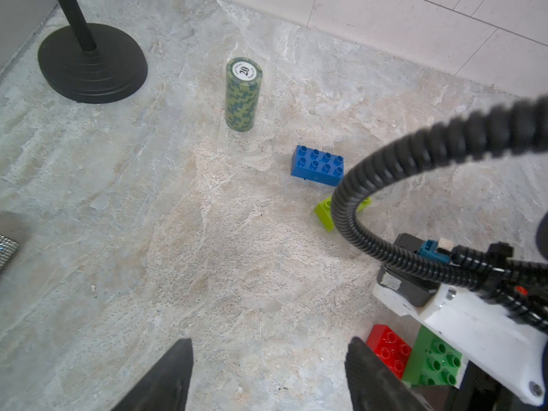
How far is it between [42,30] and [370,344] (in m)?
0.52

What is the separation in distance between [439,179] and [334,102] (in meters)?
0.19

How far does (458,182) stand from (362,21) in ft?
1.04

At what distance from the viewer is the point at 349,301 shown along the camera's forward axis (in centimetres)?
24.1

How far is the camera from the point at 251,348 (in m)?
0.20

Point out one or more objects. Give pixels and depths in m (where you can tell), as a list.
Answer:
- lime brick (324,215)
- blue brick (319,165): 0.281 m

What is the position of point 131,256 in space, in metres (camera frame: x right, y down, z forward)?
(-0.135, 0.045, 0.213)

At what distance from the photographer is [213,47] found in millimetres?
351

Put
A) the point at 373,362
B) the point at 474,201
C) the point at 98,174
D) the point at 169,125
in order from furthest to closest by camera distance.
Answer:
the point at 474,201 → the point at 169,125 → the point at 98,174 → the point at 373,362

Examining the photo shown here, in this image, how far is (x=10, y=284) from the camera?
18.3 centimetres

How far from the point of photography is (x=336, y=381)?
0.21 m

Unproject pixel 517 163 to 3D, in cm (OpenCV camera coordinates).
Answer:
(41.1, -6.6, 40.0)

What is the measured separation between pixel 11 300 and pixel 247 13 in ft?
1.54

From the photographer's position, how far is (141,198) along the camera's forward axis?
0.778ft

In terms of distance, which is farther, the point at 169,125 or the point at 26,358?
the point at 169,125

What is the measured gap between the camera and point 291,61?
1.237ft

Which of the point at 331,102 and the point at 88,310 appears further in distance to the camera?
the point at 331,102

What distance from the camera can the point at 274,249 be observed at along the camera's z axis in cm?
24.6
